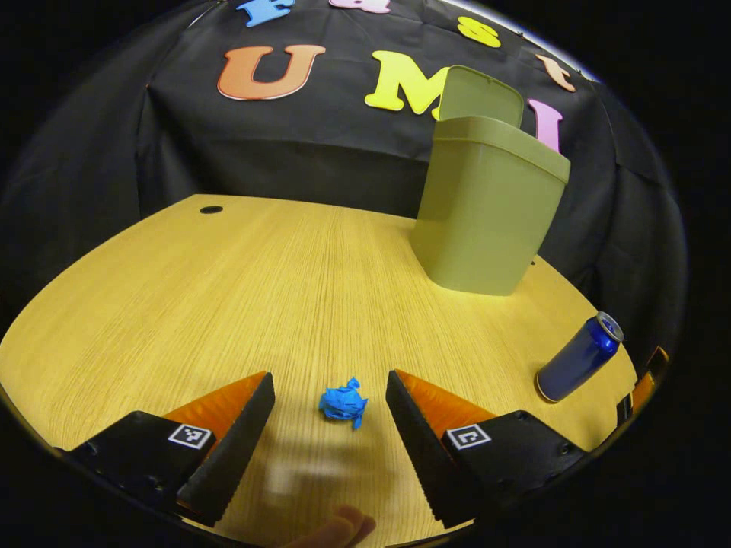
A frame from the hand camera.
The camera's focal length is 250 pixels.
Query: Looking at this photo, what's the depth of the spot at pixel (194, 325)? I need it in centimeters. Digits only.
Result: 18.7
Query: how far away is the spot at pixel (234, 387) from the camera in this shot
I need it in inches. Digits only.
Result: 4.2
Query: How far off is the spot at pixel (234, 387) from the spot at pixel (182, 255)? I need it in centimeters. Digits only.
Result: 28.1
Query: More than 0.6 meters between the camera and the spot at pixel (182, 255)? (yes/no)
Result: no
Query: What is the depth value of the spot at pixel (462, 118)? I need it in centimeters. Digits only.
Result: 24.5
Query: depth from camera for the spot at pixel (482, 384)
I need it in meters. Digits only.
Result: 0.200
